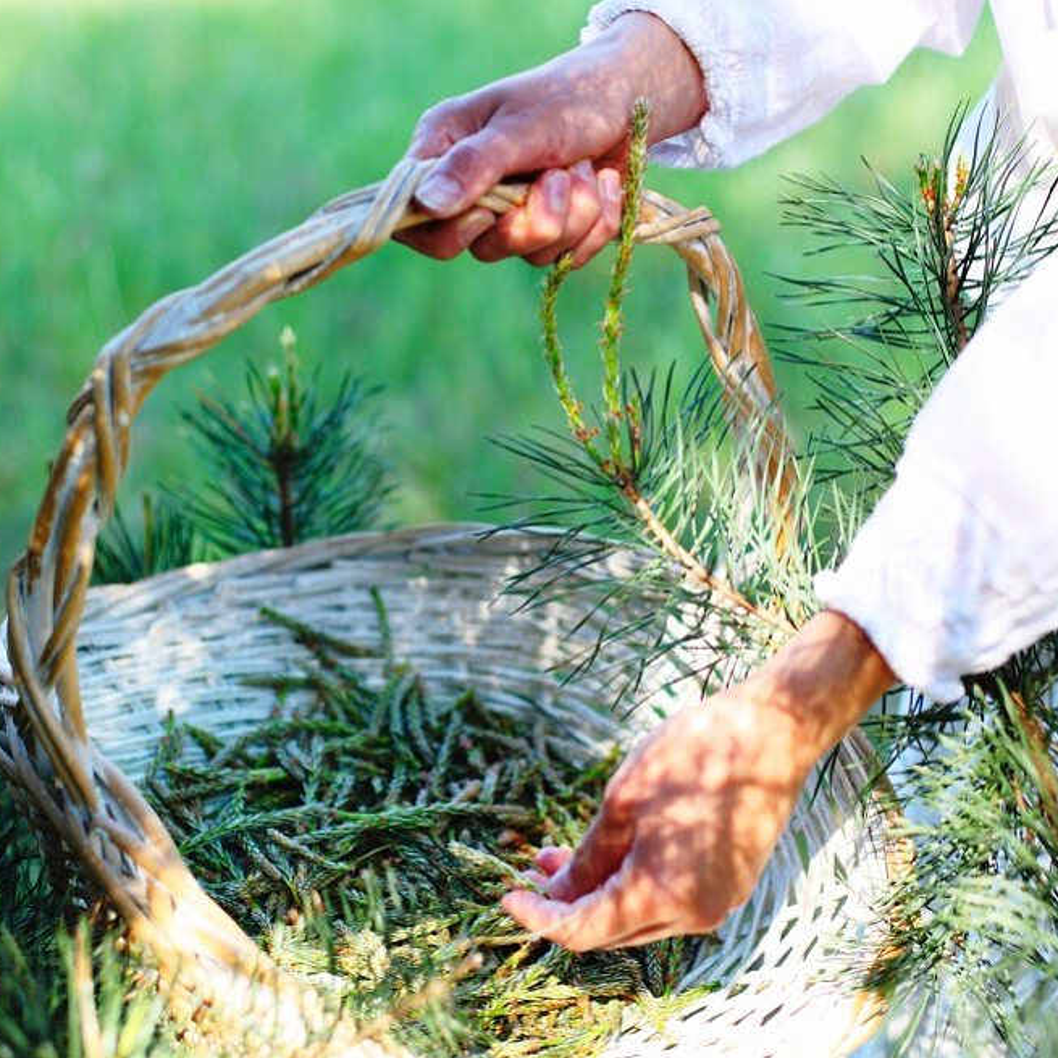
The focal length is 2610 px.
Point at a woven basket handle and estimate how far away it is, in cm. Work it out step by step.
Location: (225, 314)
Edges: (12, 570), (716, 223)
Size in the image = √((716 − 12)² + (570 − 223)²) = 785 px
Actual size ≈ 31.1 cm
Distance = focal length × actual size / size in the image = 2610 × 31.1 / 785 = 103.4 cm
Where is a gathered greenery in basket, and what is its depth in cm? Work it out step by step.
Location: (409, 858)
Edges: (173, 724), (659, 1023)
Size in the image = √((659 − 173)² + (1023 − 724)²) = 571 px
Actual size ≈ 28.2 cm
Distance = focal length × actual size / size in the image = 2610 × 28.2 / 571 = 128.9 cm
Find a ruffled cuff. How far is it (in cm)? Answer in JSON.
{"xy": [687, 16], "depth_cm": 122.6}
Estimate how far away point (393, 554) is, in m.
1.465
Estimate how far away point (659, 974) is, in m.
1.228
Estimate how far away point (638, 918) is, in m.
1.015
